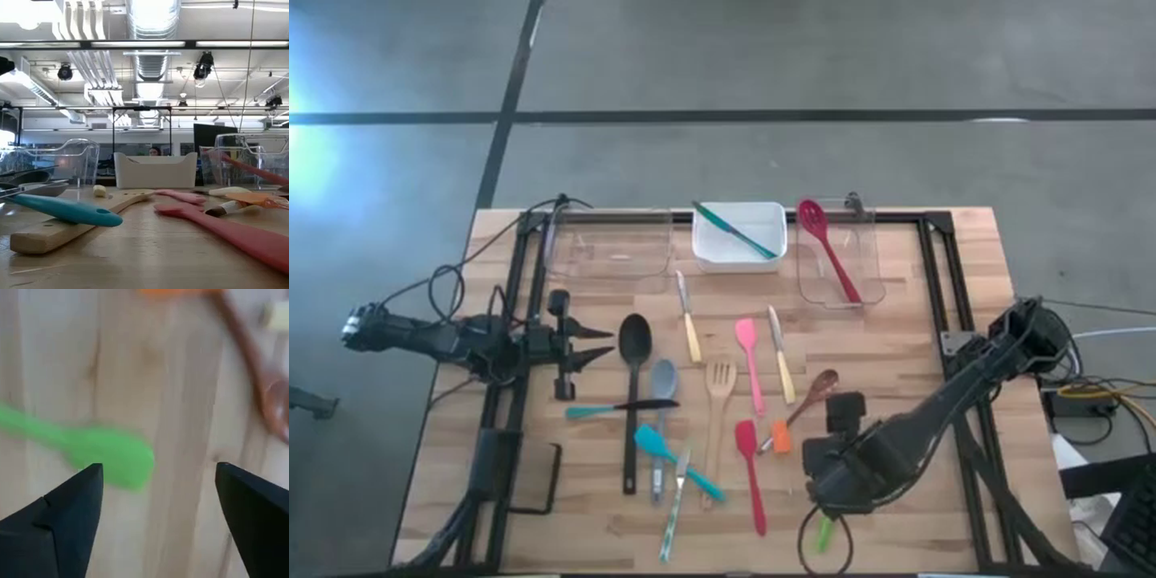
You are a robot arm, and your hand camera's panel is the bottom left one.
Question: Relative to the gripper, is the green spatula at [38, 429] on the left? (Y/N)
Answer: Y.

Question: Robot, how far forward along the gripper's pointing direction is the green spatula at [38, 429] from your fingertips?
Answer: 0.066 m.

